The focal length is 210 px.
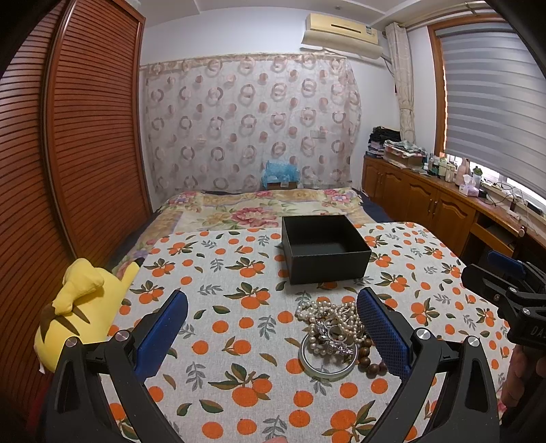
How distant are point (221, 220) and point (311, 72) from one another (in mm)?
1793

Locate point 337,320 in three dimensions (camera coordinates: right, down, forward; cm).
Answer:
(8.0, 10.9, 23.5)

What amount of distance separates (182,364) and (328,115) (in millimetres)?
2296

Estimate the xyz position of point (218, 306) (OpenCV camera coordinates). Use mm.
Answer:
(-77, 107, 279)

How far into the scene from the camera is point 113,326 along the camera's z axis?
0.725 ft

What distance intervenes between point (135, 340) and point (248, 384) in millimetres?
173

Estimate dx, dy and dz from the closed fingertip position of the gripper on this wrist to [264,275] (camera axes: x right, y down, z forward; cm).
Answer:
(-1.4, 3.7, 20.8)

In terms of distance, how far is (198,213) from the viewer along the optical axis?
1254 millimetres

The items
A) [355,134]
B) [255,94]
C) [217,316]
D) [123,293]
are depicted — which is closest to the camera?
[217,316]

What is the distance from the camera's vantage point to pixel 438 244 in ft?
1.332

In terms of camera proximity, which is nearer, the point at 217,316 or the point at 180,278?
the point at 217,316

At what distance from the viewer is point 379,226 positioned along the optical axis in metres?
0.480

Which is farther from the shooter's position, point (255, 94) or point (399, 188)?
point (255, 94)

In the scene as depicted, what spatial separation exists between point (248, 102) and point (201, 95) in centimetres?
49.2

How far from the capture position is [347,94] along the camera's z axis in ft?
5.878

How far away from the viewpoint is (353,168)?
2.215m

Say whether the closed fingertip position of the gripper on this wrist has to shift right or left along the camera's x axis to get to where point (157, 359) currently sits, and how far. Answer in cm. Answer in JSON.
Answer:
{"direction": "left", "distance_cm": 4.9}

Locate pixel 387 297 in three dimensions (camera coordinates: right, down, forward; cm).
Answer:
(18.1, 10.4, 28.5)

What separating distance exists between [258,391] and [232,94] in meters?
2.215

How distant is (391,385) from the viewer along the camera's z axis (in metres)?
0.162

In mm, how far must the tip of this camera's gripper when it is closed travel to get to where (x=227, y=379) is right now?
147

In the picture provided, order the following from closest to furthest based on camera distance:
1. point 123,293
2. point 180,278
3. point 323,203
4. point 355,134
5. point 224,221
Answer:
1. point 180,278
2. point 123,293
3. point 224,221
4. point 323,203
5. point 355,134

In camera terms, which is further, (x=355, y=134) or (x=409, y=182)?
(x=355, y=134)

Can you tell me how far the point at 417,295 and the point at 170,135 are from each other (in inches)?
90.59

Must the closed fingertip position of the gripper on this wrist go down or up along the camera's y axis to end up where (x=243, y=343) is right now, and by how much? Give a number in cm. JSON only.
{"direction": "down", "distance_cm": 10.2}

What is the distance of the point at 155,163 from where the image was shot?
1.931 m

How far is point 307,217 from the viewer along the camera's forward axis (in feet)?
1.319
